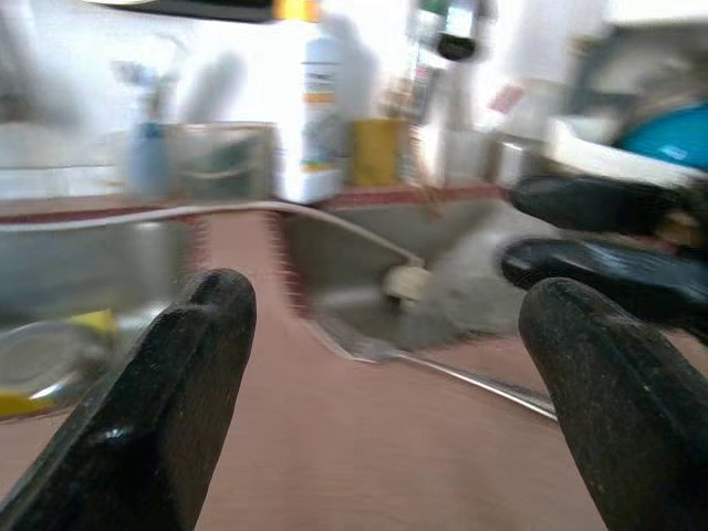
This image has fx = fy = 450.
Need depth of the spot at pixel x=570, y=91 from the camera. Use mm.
About 628 millimetres
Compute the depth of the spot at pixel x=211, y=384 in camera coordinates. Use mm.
About 74 millimetres
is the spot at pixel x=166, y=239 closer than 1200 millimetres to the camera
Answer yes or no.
Yes
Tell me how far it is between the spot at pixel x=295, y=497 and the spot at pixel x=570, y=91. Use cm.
About 64.5 centimetres
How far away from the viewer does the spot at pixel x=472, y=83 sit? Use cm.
About 64.4 centimetres
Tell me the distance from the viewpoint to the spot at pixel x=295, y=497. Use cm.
About 19.0 centimetres
